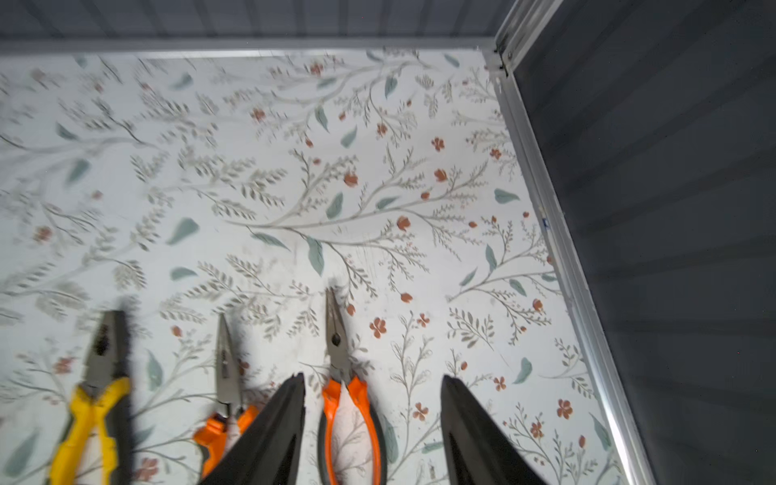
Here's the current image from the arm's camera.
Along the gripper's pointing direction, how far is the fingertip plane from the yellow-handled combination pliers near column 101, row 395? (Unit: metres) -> about 0.071 metres
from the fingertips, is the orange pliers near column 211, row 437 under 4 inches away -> no
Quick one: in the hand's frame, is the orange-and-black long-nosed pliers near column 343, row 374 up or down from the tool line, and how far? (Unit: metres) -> down by 0.118 metres
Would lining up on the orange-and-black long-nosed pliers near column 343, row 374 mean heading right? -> no
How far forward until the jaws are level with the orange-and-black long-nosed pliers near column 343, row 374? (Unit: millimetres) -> about 100 millimetres
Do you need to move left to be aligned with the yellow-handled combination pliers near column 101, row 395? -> yes
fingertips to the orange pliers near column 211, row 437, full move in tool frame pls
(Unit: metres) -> left by 0.126 metres, down by 0.132 metres, forward by 0.058 metres
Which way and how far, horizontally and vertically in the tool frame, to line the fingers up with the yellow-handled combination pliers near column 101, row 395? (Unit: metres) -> left by 0.211 metres, down by 0.105 metres
